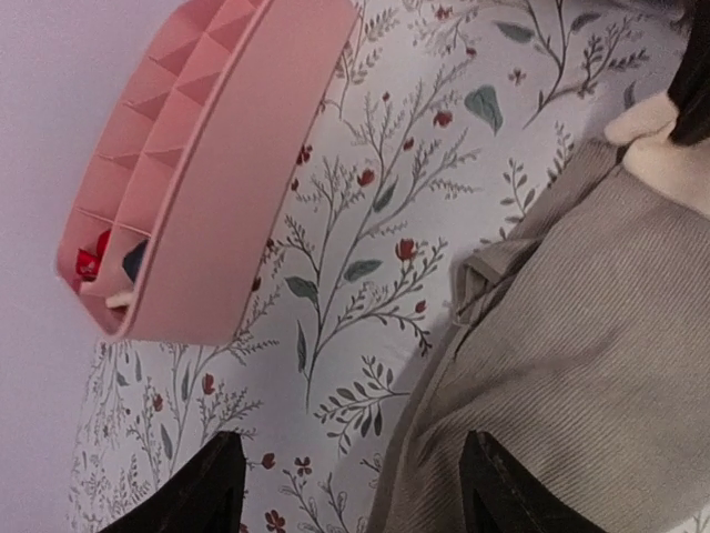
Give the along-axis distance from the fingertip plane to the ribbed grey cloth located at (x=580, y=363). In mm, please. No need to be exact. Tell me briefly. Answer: Still 29 millimetres.
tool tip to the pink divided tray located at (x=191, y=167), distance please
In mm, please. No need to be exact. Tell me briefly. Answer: About 154 millimetres straight-line.
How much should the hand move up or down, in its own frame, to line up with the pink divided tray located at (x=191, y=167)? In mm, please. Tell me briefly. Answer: It's 54 millimetres up in the gripper's frame.
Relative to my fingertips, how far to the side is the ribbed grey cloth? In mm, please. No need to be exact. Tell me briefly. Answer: Probably 84 millimetres to the right.
